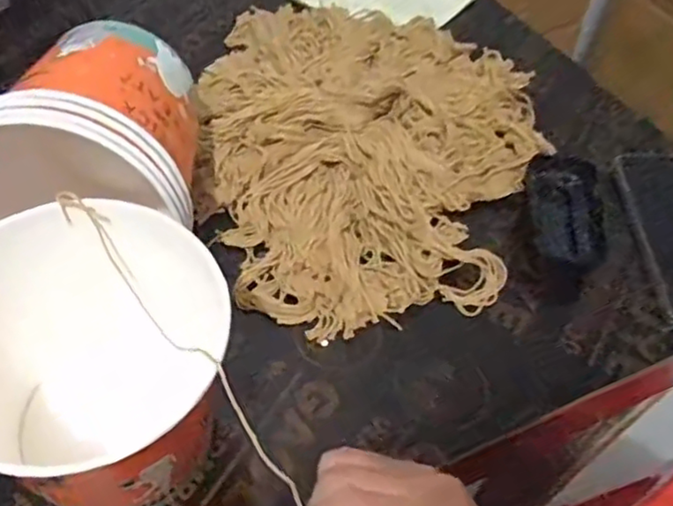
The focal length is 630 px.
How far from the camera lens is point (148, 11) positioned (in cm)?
76.0

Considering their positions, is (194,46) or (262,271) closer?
(262,271)

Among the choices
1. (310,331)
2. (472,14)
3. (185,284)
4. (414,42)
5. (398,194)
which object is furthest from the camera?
(472,14)

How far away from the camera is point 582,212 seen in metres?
0.547

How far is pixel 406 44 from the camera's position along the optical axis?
2.066ft

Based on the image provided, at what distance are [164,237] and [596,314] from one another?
1.078ft

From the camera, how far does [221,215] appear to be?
529 mm

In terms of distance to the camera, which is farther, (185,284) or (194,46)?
(194,46)

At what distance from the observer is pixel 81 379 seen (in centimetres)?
35.2

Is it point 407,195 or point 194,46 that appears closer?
point 407,195

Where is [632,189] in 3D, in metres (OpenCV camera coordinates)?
(0.231, -0.045, 0.568)

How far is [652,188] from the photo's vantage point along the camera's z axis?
22.27 inches

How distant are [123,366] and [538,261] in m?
0.326

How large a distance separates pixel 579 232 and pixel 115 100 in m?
0.365

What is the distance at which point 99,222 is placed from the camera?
0.359 meters

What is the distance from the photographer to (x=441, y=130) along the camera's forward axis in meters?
0.572

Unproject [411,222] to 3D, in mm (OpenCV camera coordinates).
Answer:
(53, -20, 514)

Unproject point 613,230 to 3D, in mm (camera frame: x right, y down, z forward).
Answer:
(208, -12, 540)

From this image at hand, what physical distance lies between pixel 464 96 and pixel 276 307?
0.259 m

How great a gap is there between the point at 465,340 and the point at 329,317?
0.100 meters

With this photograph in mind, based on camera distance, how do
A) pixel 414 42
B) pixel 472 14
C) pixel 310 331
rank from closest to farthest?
pixel 310 331 < pixel 414 42 < pixel 472 14

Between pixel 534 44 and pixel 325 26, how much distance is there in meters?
0.222

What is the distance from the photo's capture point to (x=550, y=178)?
0.568m
